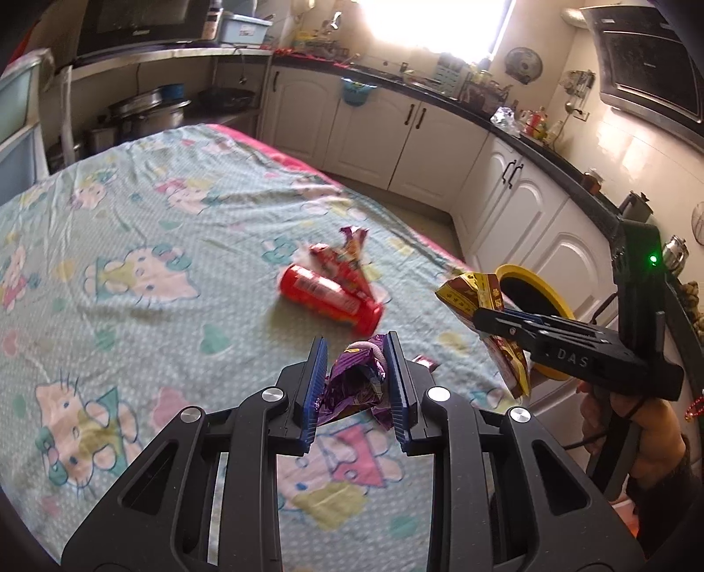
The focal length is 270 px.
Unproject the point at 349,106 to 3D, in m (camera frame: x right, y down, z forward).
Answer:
(-0.013, -0.923, 1.230)

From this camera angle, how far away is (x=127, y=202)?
26.0 cm

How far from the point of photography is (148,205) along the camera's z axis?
0.879 feet

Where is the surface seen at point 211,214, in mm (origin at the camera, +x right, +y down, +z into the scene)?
(-168, -78, 289)

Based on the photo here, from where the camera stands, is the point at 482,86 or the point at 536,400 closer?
the point at 536,400

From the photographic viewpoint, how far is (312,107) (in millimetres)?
1255

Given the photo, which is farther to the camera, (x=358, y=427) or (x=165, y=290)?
(x=165, y=290)

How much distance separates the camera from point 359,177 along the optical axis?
1533 millimetres

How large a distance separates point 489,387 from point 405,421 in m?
0.211

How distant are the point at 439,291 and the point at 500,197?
1.054m

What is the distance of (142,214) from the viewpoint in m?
0.255

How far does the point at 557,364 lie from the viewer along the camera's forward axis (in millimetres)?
117

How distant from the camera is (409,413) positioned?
0.069 meters

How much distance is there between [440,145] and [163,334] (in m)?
1.520

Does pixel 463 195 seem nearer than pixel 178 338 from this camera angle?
No

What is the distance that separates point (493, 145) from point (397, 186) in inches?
24.35

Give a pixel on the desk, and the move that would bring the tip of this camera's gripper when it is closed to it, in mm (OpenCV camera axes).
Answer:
(132, 229), offset (-254, -93, 104)

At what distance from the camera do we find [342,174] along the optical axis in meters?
1.533
